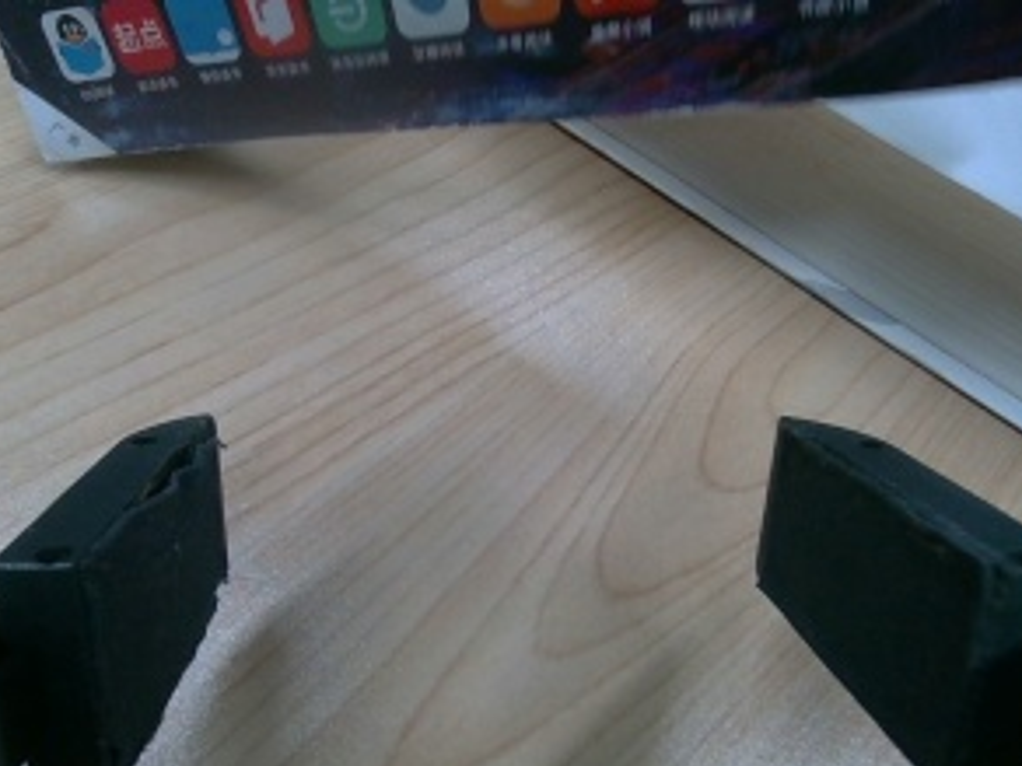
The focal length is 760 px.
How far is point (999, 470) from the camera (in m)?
0.14
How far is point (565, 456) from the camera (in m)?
0.14
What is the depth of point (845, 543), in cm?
7.7
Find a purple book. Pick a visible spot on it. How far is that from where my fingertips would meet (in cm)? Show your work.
Where the fingertips would meet: pixel (483, 471), depth ~ 11.4 cm
Purple book: pixel (551, 54), depth ~ 12.8 cm
Forward = object depth - fingertip depth = 12.8 - 11.4 = 1.4 cm
Right of the fingertips ~ 1.3 cm
Down from the fingertips ~ -7.0 cm
Distance = sqrt(forward**2 + right**2 + down**2) = sqrt(1.4**2 + 1.3**2 + (-7.0)**2) = 7.3 cm
